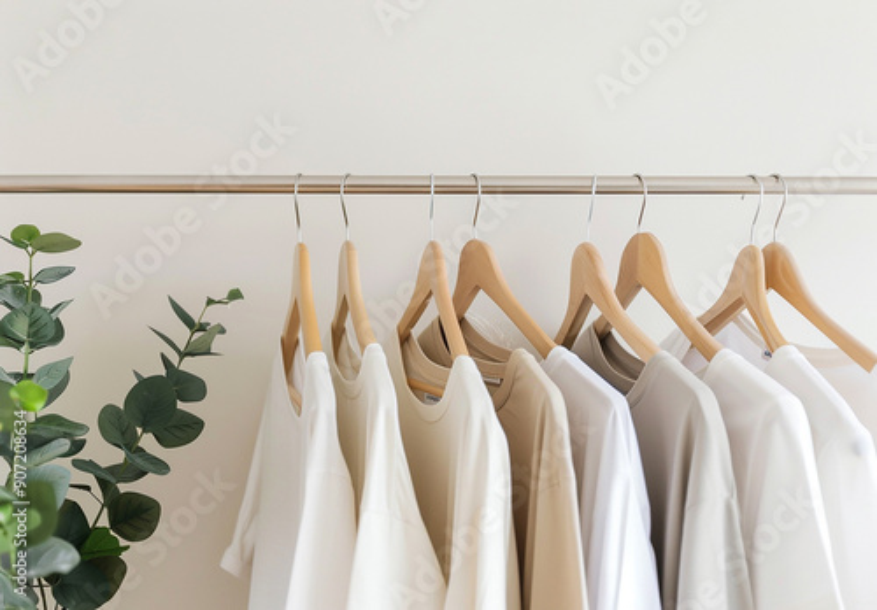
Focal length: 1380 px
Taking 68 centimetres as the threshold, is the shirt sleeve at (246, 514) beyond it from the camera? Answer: Yes.
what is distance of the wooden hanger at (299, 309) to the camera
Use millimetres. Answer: Depth: 1462 millimetres.
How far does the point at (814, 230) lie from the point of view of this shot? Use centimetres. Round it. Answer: Roughly 186 centimetres from the viewpoint.
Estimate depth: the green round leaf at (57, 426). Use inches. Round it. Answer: I'd estimate 55 inches.
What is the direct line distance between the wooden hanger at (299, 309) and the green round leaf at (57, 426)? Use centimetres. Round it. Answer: approx 27 centimetres
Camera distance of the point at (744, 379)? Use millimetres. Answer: The camera is 1336 millimetres from the point at (744, 379).
